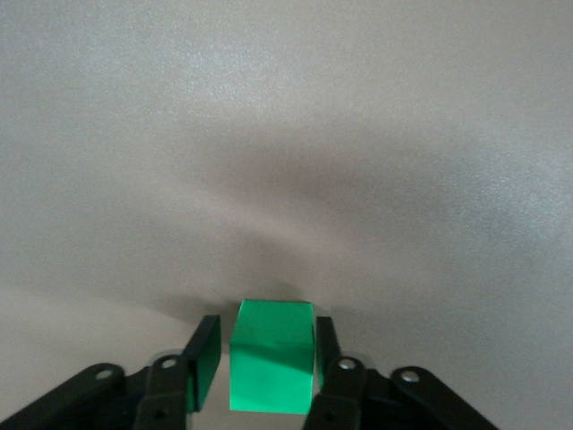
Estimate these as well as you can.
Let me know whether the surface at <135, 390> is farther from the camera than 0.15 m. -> no
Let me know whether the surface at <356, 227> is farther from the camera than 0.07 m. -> yes
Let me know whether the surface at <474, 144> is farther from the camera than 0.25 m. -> no
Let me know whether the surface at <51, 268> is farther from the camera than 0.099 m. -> yes
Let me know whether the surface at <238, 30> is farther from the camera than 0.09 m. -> yes
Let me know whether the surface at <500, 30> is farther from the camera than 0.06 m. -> yes
